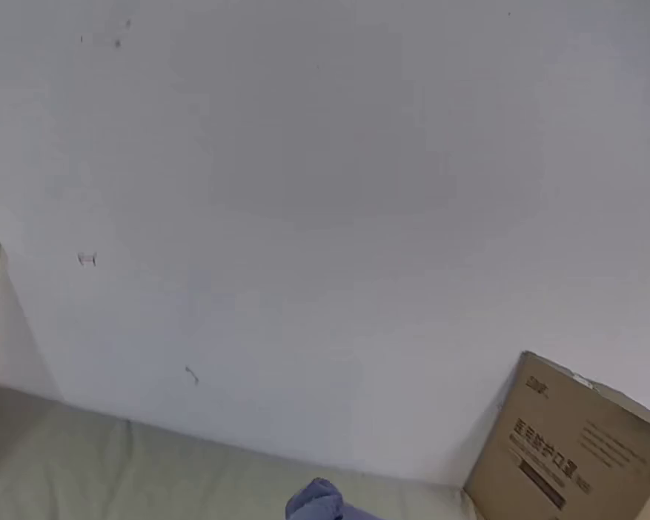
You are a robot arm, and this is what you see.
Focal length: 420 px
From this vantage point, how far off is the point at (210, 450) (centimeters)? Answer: 97.1 cm.
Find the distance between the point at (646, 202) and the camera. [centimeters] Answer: 123.8 cm.
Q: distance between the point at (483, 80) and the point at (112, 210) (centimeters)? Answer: 103.9 cm.
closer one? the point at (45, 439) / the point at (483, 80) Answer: The point at (45, 439).
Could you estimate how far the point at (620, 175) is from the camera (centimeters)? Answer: 120.8 cm.
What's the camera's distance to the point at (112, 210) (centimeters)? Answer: 96.0 cm.
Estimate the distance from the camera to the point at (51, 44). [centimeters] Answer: 88.7 cm.
